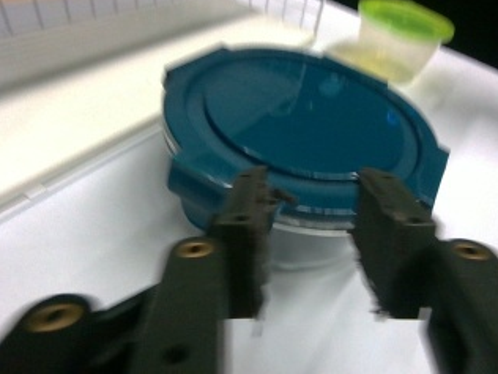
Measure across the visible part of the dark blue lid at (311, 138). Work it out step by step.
Physical span ~ 14.0 cm
Edge pixels: (167, 137), (435, 140)
Span in the image = sqrt((435 - 167)**2 + (140 - 137)**2) = 268 px
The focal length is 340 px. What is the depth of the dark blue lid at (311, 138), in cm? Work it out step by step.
Distance from the camera = focal length * physical span / span in the image = 340 * 14.0 / 268 = 17.8 cm
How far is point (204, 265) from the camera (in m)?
0.07
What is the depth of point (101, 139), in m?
0.22
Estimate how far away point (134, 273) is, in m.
0.17
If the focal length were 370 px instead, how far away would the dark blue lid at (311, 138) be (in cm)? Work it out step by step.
Distance from the camera = focal length * physical span / span in the image = 370 * 14.0 / 268 = 19.3 cm
